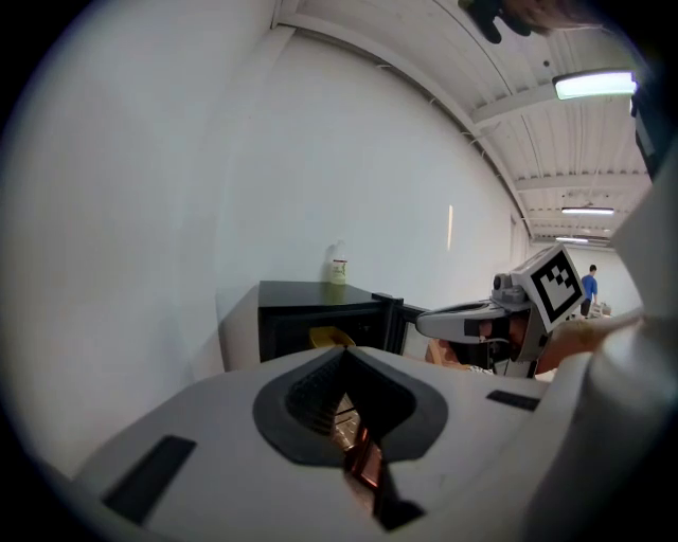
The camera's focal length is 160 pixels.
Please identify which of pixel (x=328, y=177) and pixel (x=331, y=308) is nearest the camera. Pixel (x=331, y=308)
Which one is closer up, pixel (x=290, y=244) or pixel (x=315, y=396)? Pixel (x=315, y=396)
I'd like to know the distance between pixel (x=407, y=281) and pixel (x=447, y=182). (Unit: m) About 0.915 m
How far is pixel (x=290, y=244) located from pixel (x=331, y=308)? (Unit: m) About 0.385 m
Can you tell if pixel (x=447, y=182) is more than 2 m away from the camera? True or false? False
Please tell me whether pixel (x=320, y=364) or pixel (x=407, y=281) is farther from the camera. Pixel (x=407, y=281)
